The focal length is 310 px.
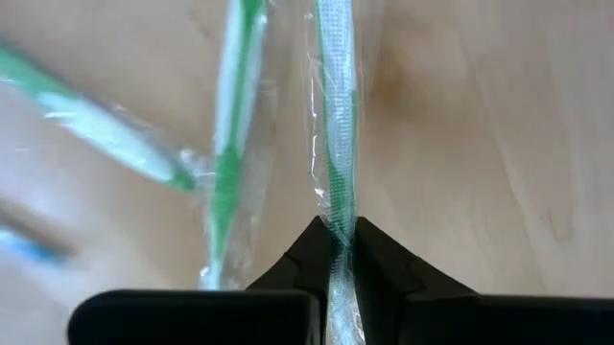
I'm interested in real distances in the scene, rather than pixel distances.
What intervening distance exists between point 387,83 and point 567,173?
78mm

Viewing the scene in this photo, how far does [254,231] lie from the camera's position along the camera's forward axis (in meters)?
0.155

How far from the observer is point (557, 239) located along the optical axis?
0.430 feet

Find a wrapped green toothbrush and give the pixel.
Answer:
(336, 144)

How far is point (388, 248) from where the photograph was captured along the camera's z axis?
0.079 meters

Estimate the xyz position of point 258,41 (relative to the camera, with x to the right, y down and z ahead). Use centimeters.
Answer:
(-1.9, -5.0, 11.5)

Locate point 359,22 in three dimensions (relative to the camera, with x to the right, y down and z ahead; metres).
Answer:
(0.017, -0.053, 0.107)

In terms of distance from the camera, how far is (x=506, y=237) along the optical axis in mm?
134

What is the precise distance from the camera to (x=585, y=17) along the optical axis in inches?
3.80

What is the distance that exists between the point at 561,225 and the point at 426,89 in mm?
83

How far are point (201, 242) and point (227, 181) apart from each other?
1.69 inches

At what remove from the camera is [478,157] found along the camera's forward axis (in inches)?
4.77

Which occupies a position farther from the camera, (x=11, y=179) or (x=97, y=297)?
(x=11, y=179)

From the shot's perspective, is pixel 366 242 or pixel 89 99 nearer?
pixel 366 242

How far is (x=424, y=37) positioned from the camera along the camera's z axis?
106 mm

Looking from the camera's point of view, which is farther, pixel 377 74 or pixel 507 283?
pixel 507 283

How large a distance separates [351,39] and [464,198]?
0.079 metres

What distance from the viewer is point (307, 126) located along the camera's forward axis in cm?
12.6
